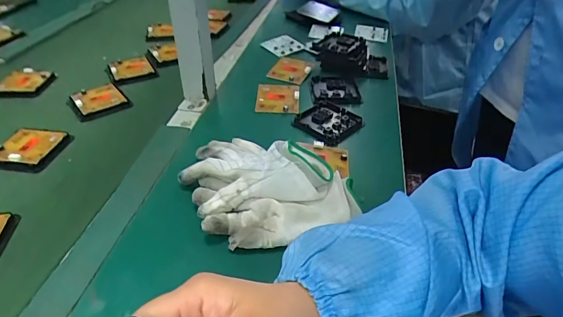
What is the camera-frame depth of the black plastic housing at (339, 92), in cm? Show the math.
Opposite edges: (310, 89), (359, 91)
Physical size across the view ≈ 8.4 cm
Size in pixels = sqrt((359 - 310)^2 + (91 - 89)^2) = 49 px
Focal length ≈ 390 px
Distance from the camera = focal length * physical size / size in pixels = 390 * 8.4 / 49 = 66.9 cm
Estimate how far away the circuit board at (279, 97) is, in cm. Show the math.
Opposite edges: (256, 98), (299, 99)
Physical size across the view ≈ 6.9 cm
Size in pixels = sqrt((299 - 256)^2 + (99 - 98)^2) = 43 px
Distance from the camera = focal length * physical size / size in pixels = 390 * 6.9 / 43 = 62.6 cm
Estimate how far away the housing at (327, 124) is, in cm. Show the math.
Opposite edges: (292, 123), (363, 125)
Physical size across the view ≈ 10.5 cm
Size in pixels = sqrt((363 - 292)^2 + (125 - 123)^2) = 71 px
Distance from the camera = focal length * physical size / size in pixels = 390 * 10.5 / 71 = 57.7 cm
